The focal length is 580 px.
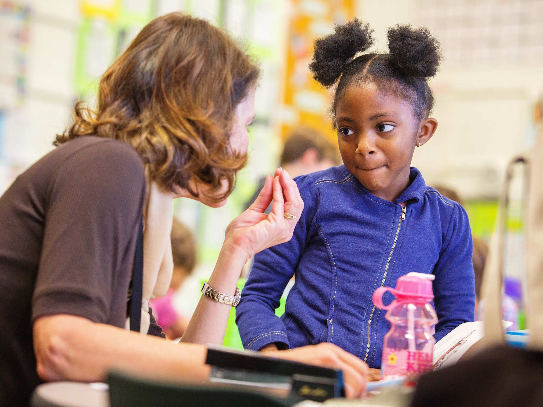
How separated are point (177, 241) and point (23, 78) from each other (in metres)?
1.20

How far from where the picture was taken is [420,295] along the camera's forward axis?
3.02ft

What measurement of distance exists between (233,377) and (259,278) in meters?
0.59

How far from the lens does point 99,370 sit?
2.57 ft

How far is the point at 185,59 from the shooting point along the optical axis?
1.07m

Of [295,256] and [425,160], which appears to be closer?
[295,256]

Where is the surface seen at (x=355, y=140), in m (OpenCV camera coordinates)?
(0.18, -0.14, 1.29)

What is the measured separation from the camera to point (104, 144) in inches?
35.2

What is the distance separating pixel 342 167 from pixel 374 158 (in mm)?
170

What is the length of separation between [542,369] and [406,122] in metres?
0.82

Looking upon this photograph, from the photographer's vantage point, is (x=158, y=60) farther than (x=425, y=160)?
No

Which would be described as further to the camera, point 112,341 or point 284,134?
point 284,134

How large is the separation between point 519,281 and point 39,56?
3.48 meters

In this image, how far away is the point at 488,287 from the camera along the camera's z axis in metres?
0.69

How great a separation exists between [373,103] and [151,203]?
1.76 ft

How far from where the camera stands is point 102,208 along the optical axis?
837mm

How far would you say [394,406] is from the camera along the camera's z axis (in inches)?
27.1

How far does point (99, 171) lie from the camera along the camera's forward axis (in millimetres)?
857

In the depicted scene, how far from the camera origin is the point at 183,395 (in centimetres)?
60

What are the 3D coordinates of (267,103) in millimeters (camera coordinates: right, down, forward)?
(-32, -797, 4625)

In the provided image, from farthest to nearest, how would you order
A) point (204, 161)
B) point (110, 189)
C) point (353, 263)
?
point (353, 263) → point (204, 161) → point (110, 189)

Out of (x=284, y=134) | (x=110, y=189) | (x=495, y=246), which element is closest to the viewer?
(x=495, y=246)

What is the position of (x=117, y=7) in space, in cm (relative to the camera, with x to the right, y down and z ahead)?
(-93, -118, 349)
